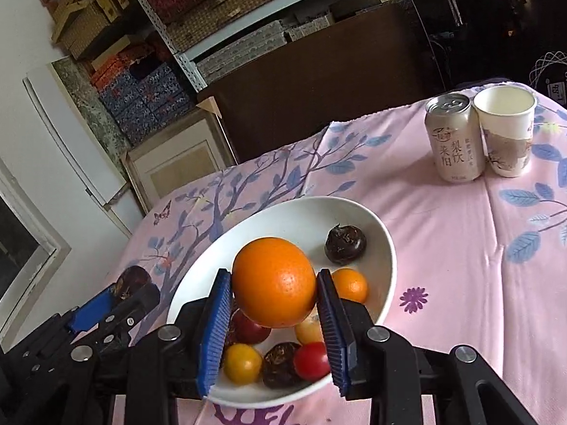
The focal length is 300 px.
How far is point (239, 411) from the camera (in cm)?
22.0
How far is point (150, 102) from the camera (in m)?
1.35
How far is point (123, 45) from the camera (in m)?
1.26
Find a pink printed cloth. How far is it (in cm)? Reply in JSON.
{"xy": [491, 308], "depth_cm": 18.0}
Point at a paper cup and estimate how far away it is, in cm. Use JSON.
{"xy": [508, 134], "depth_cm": 22.3}
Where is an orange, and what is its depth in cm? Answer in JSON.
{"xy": [274, 282], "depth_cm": 11.6}
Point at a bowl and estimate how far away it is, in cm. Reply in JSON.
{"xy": [385, 255], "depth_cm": 25.2}
